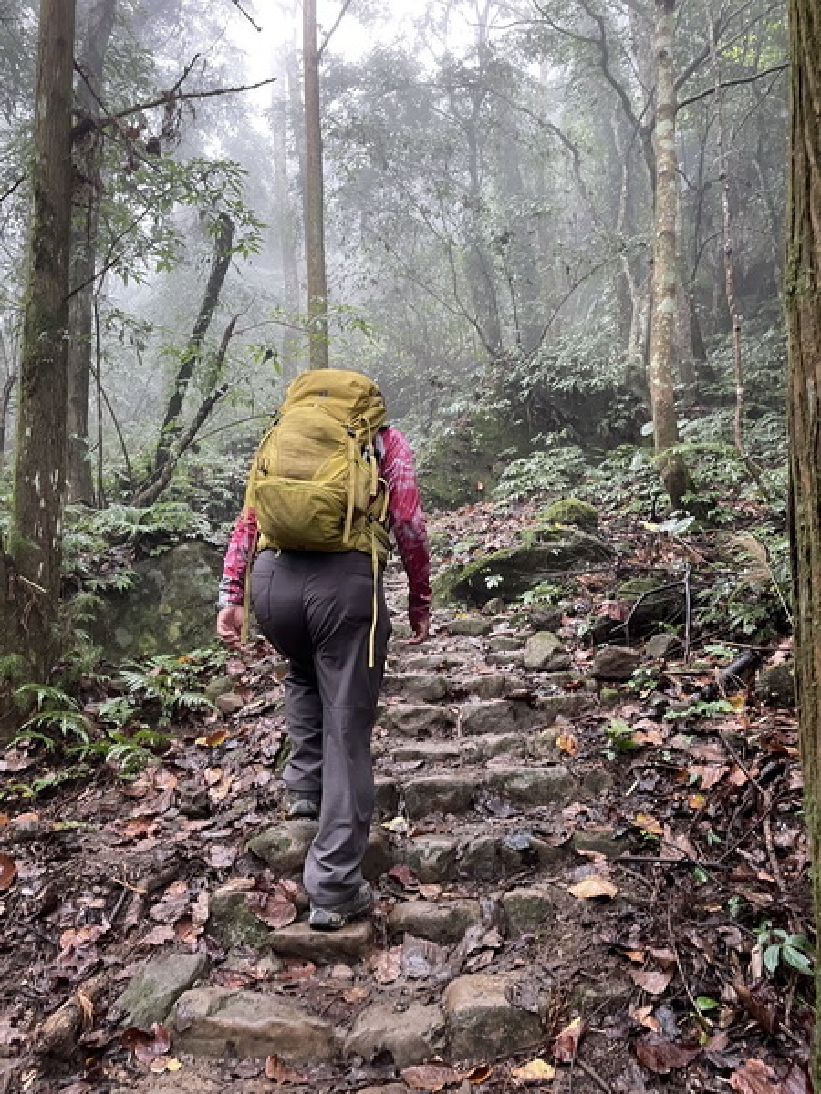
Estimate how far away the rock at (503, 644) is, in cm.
594.5
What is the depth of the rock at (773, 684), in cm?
386.1
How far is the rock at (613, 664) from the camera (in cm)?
481.2
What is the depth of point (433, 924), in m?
3.080
